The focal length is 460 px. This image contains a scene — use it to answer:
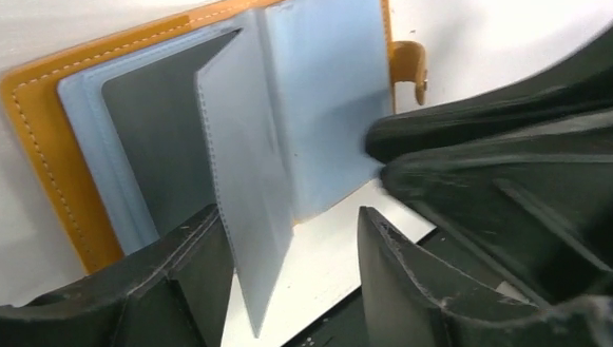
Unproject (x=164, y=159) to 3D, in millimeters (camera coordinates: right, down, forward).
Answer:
(-48, -5, 153)

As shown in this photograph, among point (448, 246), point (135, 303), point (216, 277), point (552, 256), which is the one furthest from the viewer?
point (448, 246)

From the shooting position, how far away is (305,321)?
246mm

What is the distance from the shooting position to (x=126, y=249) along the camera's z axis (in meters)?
0.15

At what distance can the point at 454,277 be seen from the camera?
0.09 m

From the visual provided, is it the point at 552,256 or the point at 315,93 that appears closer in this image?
the point at 552,256

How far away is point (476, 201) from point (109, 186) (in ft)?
0.38

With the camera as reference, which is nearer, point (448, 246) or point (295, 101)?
point (295, 101)

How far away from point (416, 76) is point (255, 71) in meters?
0.09

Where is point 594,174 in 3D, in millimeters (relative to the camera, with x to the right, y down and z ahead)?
(92, 0, 145)

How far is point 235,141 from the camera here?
140 mm

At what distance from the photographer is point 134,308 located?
2.74 inches

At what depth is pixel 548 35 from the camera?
386 millimetres

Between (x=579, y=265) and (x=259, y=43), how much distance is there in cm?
13.7

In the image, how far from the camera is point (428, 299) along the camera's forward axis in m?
0.07

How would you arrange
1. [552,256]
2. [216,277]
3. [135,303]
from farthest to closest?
[552,256]
[216,277]
[135,303]

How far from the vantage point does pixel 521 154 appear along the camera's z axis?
13.8 cm

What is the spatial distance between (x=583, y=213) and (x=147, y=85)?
148mm

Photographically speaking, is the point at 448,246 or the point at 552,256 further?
the point at 448,246

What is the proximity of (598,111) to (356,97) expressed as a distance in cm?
9.5

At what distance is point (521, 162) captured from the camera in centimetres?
14.0

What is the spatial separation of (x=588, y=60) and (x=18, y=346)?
195 mm

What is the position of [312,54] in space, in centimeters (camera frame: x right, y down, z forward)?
(0.3, -4.7, 18.0)
